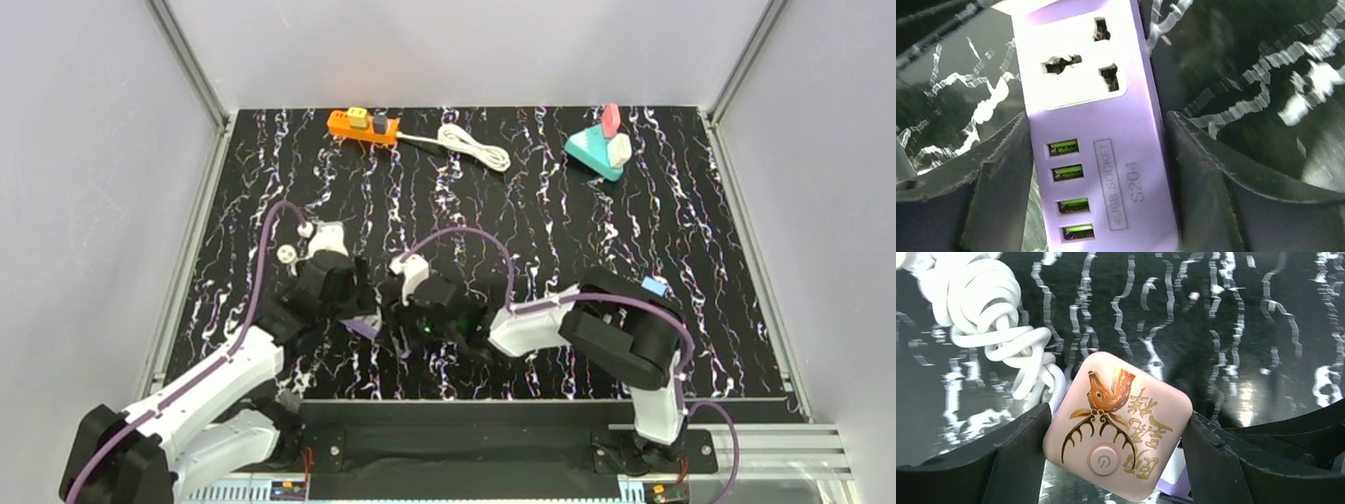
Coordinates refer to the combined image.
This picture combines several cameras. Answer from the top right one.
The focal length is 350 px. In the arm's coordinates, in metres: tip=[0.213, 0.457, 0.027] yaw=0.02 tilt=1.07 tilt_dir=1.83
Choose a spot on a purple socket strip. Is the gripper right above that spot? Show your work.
Purple socket strip: at (1104, 201)
Where the gripper would land: (1101, 120)
Gap right in the image ≈ 0.009 m
Gap up in the image ≈ -0.029 m
Image right, in the arm's axes = (cos(yaw), sin(yaw)) = (cos(0.02), sin(0.02)) = (1.000, 0.020)
Image up, in the arm's axes = (-sin(yaw), cos(yaw)) = (-0.020, 1.000)
Move = gap right × image right + gap up × image up = 0.009 × (1.000, 0.020) + (-0.029) × (-0.020, 1.000) = (0.010, -0.029) m
New position = tip + move = (0.213, 0.457) + (0.010, -0.029) = (0.223, 0.428) m
Length of the move = √(0.010² + (-0.029)²) = 0.031 m
Lined up (within 0.02 m)? 0.031 ≥ 0.02, so no
